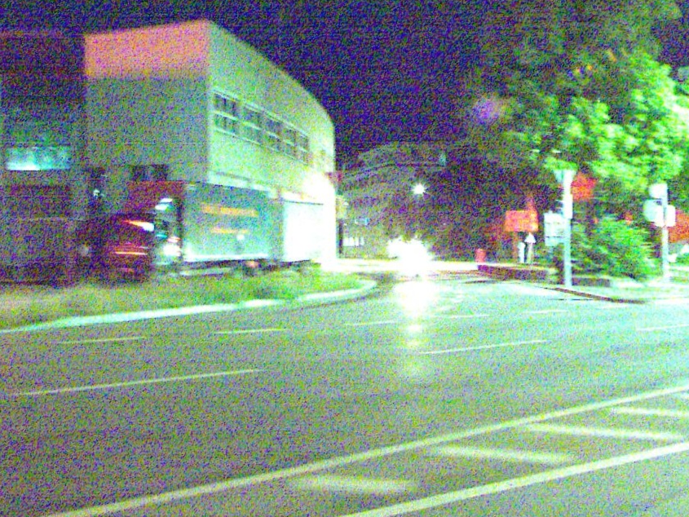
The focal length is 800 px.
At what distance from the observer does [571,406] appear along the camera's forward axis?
791 cm

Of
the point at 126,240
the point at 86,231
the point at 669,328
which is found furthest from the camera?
the point at 86,231

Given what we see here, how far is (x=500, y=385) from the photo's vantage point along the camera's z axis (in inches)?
352

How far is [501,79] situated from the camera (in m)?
37.7

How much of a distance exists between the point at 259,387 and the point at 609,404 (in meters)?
3.28

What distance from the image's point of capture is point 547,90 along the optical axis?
3471cm

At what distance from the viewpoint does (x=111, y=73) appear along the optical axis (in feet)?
123

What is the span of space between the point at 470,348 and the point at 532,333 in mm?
2516

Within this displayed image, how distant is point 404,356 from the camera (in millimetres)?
10829

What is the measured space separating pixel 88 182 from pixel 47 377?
38878 mm

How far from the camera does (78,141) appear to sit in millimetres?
38087

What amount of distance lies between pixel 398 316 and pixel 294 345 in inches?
212

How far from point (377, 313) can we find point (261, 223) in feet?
62.1

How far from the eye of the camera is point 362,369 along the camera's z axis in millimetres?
9511

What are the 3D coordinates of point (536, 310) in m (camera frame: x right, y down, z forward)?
(4.14, 1.09, 18.79)

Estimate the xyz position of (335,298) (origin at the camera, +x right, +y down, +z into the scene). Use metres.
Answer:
(-0.30, 1.02, 21.86)

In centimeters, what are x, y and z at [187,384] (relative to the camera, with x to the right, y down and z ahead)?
(-160, 124, 807)

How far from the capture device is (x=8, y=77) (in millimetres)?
38143

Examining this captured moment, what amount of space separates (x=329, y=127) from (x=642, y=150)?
3831 centimetres

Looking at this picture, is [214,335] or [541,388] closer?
[541,388]

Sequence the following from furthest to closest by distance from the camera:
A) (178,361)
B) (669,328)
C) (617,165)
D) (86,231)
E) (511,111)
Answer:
(511,111) → (617,165) → (86,231) → (669,328) → (178,361)

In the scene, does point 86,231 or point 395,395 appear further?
point 86,231

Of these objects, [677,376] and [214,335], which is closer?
[677,376]
